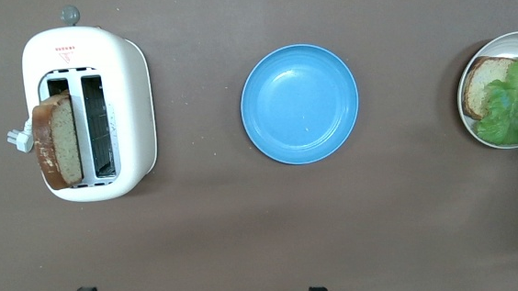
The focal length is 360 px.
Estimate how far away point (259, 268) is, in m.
0.673
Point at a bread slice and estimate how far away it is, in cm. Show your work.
Location: (53, 123)
Edges: (48, 98), (63, 187)
Apparent size = √((63 - 48)² + (187 - 98)²) = 90 px
True size ≈ 10.3 cm
Distance from the camera = focal length · true size / apparent size = 360 · 10.3 / 90 = 41.2 cm
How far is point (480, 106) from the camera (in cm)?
61.0
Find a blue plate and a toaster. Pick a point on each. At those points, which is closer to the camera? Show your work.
Blue plate: at (300, 98), depth ≈ 61.0 cm
Toaster: at (82, 60), depth ≈ 43.3 cm
Compare the depths: 43.3 < 61.0
Closer: toaster
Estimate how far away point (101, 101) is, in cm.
49.6
